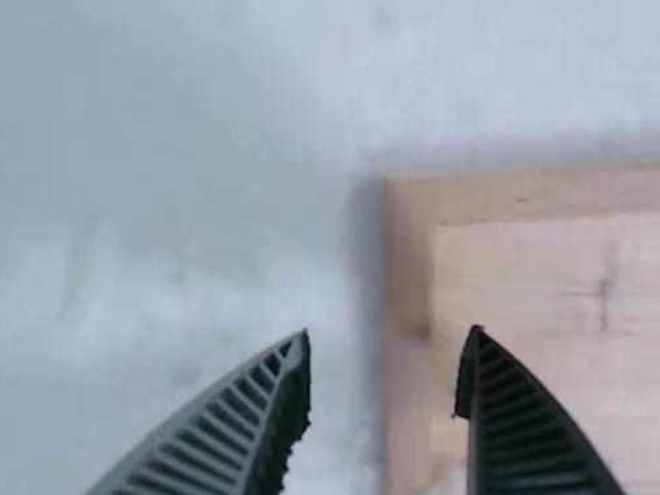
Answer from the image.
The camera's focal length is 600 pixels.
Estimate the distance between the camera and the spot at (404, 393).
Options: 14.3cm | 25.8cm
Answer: 14.3cm
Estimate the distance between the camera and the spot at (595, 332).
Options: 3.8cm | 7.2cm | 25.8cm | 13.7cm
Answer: 13.7cm
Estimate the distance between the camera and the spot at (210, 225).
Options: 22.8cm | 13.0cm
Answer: 13.0cm
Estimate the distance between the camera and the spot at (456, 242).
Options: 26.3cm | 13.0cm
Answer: 13.0cm
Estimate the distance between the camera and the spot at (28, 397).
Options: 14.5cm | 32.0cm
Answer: 14.5cm
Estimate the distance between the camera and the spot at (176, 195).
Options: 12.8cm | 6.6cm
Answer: 12.8cm
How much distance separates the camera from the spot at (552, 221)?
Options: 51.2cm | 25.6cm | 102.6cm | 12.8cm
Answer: 12.8cm
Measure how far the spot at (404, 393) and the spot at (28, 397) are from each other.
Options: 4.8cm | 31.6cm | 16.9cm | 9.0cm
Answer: 9.0cm
